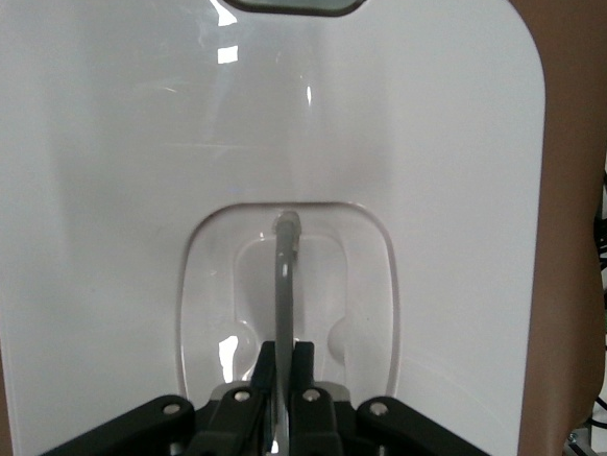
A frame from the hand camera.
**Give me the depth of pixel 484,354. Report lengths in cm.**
In this image, the depth of pixel 484,354 is roughly 18.9 centimetres.

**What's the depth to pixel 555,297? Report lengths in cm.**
The distance between the lens and pixel 555,297 is 45.8 centimetres.

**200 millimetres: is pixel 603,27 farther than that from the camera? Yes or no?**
Yes.

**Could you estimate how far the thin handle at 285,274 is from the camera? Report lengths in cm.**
The z-distance from the camera to the thin handle at 285,274 is 15.3 centimetres.

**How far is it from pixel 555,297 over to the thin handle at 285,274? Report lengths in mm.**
Going straight from pixel 555,297 to the thin handle at 285,274 covers 432 millimetres.

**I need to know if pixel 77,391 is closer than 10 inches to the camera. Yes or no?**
Yes.

